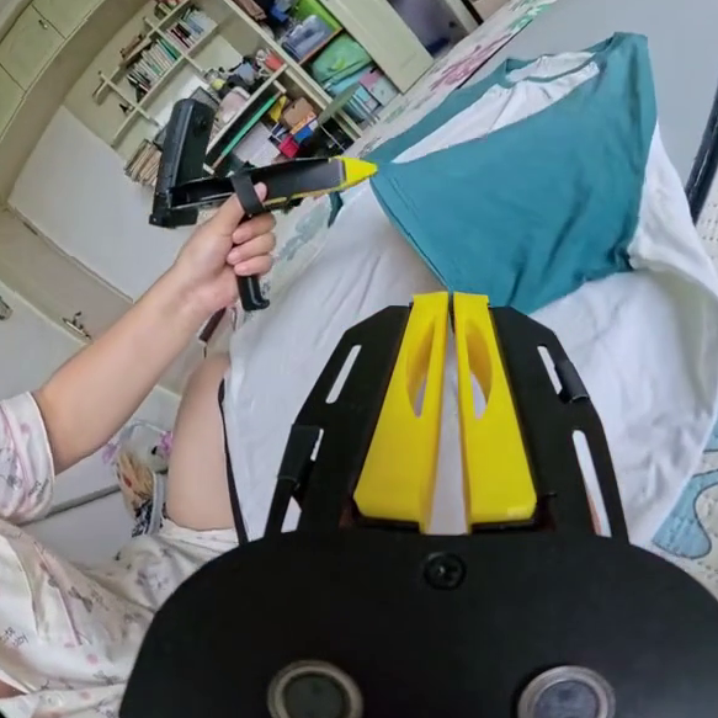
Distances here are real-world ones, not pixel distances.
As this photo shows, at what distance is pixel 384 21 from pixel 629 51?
2.89m

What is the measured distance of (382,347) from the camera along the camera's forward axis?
9.7cm

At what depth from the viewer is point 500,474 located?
6.4 cm

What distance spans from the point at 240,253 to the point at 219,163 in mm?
2739

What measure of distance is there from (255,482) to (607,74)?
635 millimetres

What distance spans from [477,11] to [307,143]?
1.66m

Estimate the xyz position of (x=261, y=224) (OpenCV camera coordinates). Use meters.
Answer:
(-0.094, -0.118, 0.304)

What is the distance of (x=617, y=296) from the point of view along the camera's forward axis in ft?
0.57

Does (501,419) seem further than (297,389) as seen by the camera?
No

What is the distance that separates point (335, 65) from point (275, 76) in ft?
1.65

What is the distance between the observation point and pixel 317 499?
0.07m

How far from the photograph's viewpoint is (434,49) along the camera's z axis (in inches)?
92.16

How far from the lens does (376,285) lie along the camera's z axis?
399mm

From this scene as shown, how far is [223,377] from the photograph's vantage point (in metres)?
0.71

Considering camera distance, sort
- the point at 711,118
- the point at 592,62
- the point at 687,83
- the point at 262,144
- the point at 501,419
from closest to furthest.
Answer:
1. the point at 501,419
2. the point at 711,118
3. the point at 687,83
4. the point at 592,62
5. the point at 262,144

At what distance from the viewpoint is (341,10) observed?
5.976ft

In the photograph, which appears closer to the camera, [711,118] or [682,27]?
[711,118]

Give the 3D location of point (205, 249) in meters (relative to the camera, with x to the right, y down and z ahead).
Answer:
(-0.146, -0.094, 0.302)

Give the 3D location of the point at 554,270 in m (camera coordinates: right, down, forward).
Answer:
(0.129, -0.058, 0.200)

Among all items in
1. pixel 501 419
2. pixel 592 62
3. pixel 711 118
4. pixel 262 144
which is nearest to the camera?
pixel 501 419

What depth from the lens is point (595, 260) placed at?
0.18 meters

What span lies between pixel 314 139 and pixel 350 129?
31.3 centimetres

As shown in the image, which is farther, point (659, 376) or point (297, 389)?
point (297, 389)
